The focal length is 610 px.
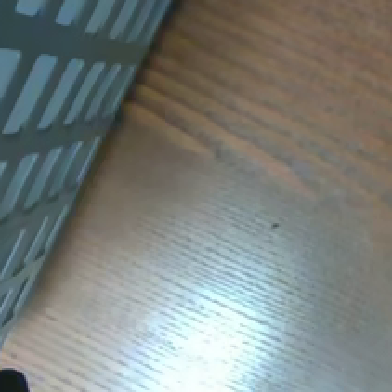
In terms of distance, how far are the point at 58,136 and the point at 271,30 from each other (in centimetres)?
13.0

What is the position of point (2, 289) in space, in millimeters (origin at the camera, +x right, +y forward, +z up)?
(-80, 278, -40)

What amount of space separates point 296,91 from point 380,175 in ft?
0.20

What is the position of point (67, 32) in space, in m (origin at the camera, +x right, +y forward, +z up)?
(-0.039, 0.203, 0.052)

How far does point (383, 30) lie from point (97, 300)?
0.21m

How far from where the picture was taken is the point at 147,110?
33.6cm

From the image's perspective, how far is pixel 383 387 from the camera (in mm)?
317

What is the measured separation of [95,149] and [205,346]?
0.405 feet

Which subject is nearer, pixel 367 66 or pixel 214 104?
pixel 367 66

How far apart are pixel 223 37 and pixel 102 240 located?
12.9cm

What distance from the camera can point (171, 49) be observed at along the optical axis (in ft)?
1.08

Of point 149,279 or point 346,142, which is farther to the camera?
point 149,279

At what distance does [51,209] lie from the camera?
286 millimetres

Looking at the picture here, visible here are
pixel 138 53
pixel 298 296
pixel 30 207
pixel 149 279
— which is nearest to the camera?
pixel 30 207

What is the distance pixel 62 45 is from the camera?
0.20 m

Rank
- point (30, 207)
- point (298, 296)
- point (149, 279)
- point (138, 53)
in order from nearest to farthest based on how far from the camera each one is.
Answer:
1. point (30, 207)
2. point (138, 53)
3. point (298, 296)
4. point (149, 279)

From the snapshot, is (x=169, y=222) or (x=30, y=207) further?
(x=169, y=222)

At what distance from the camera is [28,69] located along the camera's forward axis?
190 millimetres

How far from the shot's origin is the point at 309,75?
1.019 ft

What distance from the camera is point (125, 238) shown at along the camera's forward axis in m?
0.35

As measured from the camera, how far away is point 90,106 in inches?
10.33

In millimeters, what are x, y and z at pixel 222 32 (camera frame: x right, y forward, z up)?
(15, 321, 86)

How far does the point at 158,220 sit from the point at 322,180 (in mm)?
92
